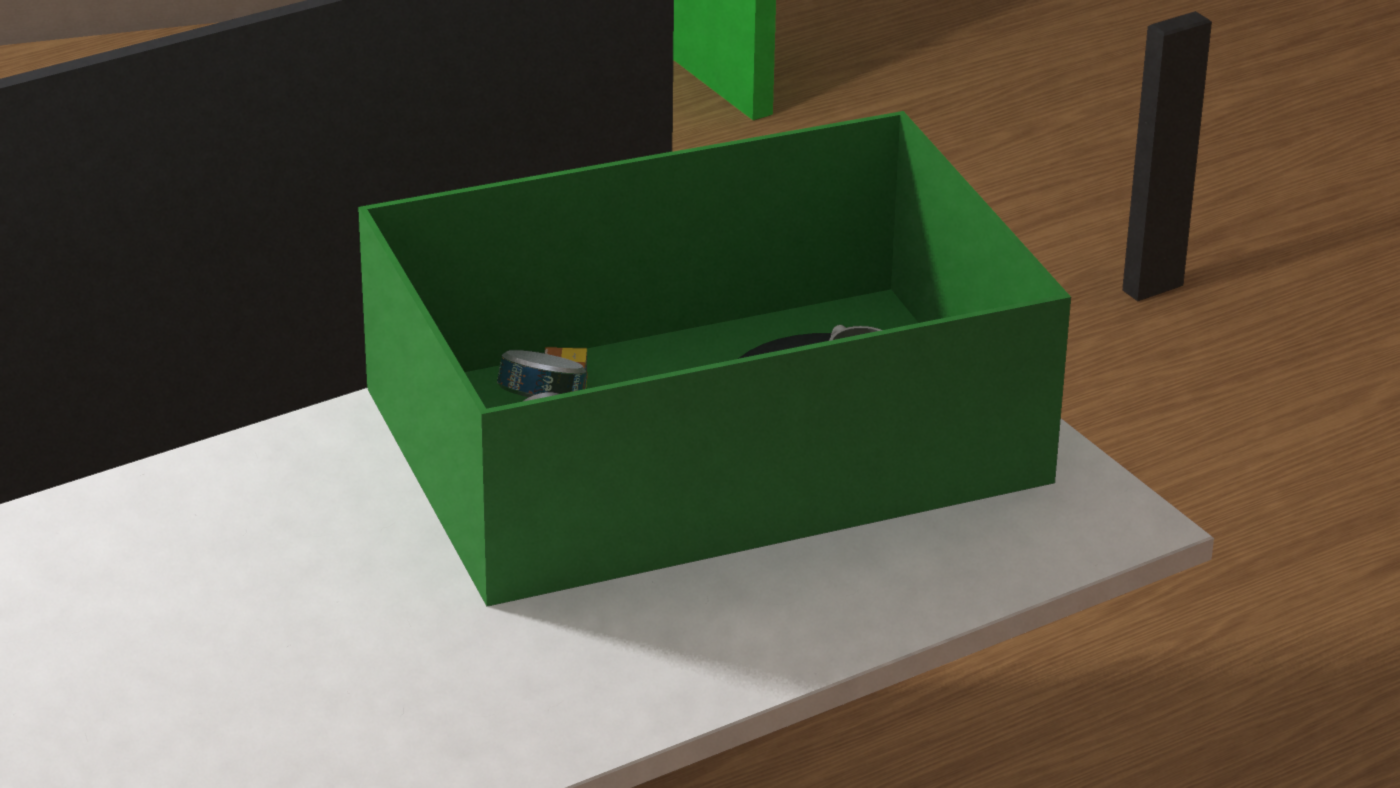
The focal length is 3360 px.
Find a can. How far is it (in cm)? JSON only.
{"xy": [539, 373], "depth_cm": 330.4}
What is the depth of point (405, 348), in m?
3.31
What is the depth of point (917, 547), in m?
3.28
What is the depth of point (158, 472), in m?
3.37
